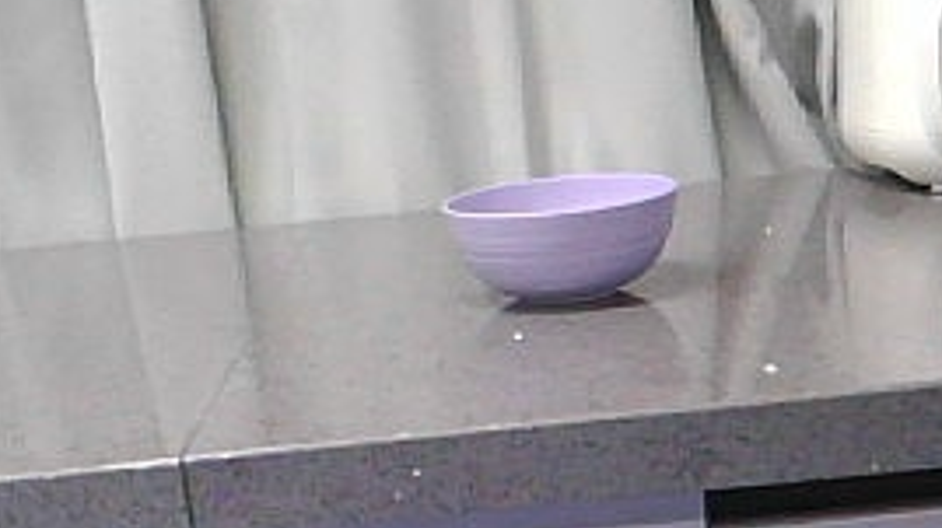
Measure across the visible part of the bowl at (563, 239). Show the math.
Actual size ~ 11.1 cm
Edges: (464, 250), (666, 228)
Size in pixels = sqrt((666 - 464)**2 + (250 - 228)**2) = 203 px
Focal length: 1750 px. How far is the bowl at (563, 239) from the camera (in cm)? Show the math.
Depth = focal length * actual size / size in pixels = 1750 * 11.1 / 203 = 95.7 cm
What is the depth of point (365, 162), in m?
1.38
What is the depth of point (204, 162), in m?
1.36
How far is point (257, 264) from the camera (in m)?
1.21
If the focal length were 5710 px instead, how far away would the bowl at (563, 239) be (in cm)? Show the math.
Depth = focal length * actual size / size in pixels = 5710 * 11.1 / 203 = 312.2 cm
